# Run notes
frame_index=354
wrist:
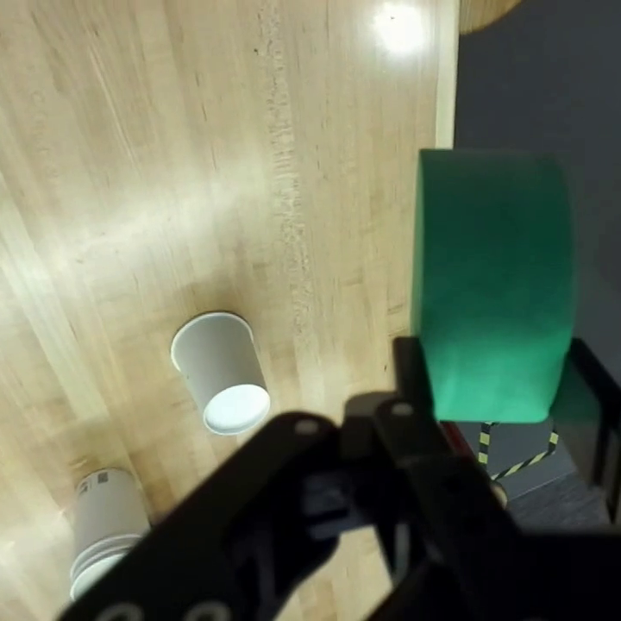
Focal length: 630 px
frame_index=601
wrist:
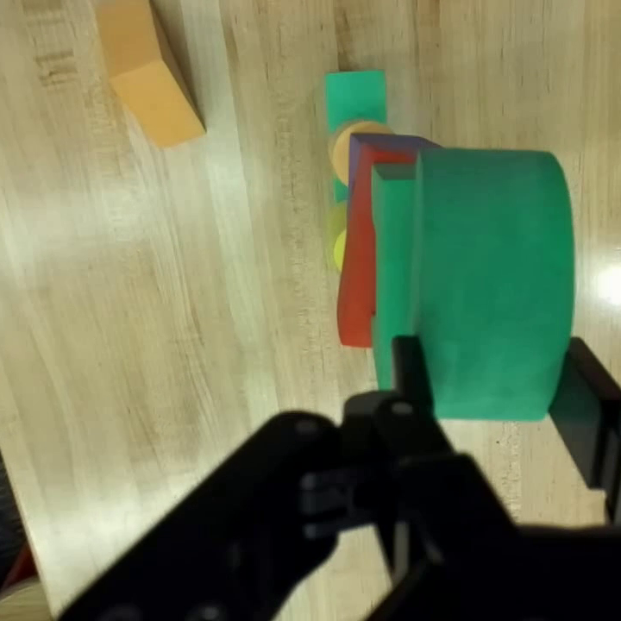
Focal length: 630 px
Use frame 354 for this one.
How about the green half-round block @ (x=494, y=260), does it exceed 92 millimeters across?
no

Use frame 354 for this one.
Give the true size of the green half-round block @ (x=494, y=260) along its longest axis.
73 millimeters

